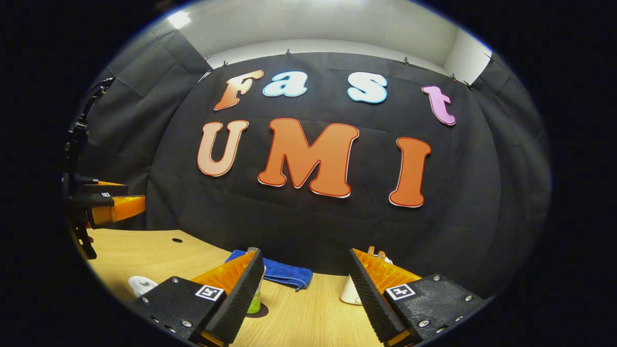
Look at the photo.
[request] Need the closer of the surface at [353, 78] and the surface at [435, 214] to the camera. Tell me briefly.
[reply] Pretty sure it's the surface at [435, 214].
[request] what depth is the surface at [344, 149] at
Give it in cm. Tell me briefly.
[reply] Depth: 58.8 cm.
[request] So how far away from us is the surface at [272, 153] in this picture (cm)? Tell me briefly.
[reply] Its depth is about 63.7 cm.
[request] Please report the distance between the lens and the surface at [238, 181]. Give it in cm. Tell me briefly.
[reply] Close to 64.6 cm.
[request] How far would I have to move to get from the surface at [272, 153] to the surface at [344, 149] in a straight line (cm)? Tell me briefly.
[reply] They're about 27.6 cm apart.
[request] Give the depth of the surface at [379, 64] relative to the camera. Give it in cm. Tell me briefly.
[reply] About 66.0 cm from the camera.
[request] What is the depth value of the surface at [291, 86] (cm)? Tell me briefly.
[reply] Its depth is about 70.5 cm.
